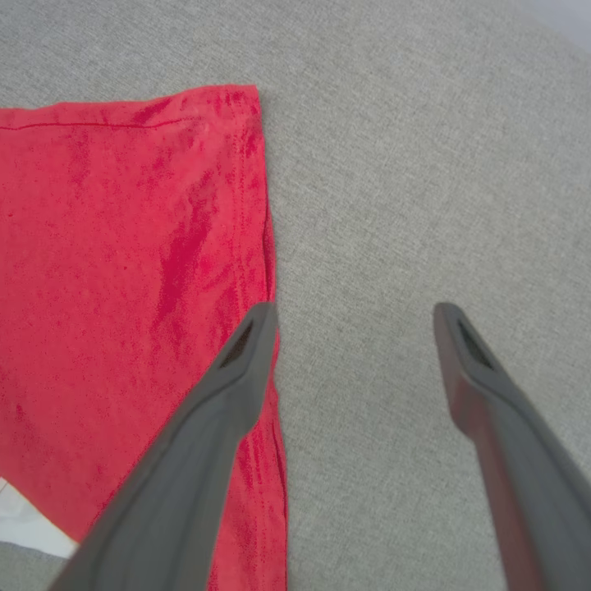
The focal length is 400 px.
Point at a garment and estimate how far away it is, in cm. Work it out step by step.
Position in the image: (49, 235)
Endpoints: (50, 107), (50, 519)
Size in pixels = 519 - 107 = 412 px
Physical size ≈ 23.0 cm
Distance = focal length * physical size / size in pixels = 400 * 23.0 / 412 = 22.3 cm
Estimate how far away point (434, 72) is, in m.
0.268
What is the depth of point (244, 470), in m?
0.221
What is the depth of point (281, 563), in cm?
22.6
